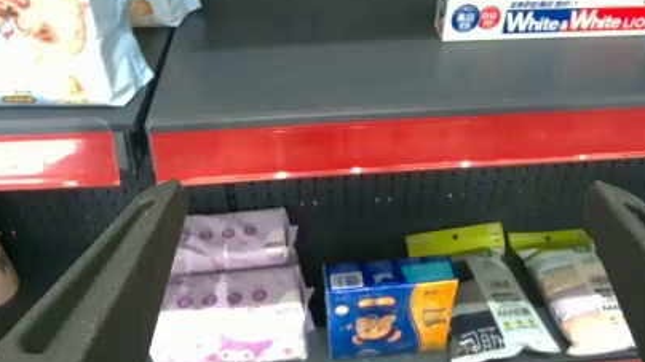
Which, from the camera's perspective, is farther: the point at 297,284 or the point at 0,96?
the point at 297,284

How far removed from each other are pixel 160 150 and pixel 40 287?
2.012 ft

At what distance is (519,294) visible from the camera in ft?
2.462

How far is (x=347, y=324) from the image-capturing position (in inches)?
26.34

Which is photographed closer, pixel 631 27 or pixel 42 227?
pixel 631 27

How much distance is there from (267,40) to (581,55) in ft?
0.978

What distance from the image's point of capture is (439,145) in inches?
16.49

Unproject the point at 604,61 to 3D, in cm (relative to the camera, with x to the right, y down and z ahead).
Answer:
(25.6, -10.8, 46.6)

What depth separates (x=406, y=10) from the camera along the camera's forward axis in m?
0.572

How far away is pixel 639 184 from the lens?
2.778 ft

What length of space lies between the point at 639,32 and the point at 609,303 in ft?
1.336

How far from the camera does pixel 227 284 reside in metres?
0.717

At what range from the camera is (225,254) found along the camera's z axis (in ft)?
2.470

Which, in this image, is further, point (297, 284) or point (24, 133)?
point (297, 284)

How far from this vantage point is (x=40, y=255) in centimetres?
90.8

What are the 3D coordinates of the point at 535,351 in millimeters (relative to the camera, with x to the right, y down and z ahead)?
(298, 239, 690)

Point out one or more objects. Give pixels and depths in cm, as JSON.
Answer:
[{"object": "white-and-red box", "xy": [556, 8], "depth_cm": 49.1}]

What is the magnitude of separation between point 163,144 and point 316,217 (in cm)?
47.2
